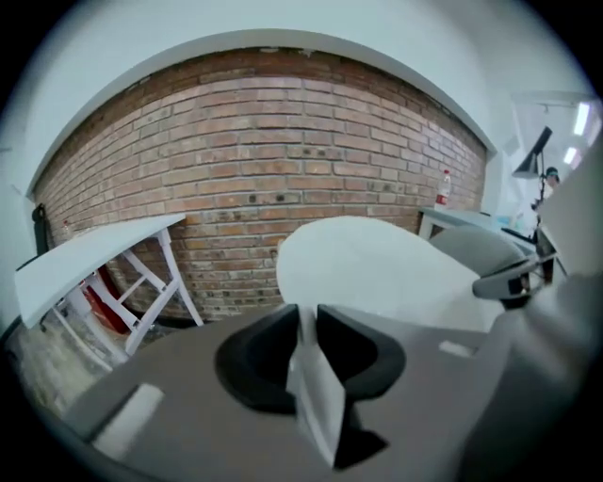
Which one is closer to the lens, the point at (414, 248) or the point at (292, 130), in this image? point at (414, 248)
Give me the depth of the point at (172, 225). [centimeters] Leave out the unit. 49.9
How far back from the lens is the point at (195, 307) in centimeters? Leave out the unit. 66.8
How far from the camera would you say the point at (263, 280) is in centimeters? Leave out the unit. 67.2
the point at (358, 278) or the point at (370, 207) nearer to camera point at (358, 278)
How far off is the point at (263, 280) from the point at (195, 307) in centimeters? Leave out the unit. 48.1
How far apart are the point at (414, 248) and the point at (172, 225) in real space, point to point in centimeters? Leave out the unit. 80.5
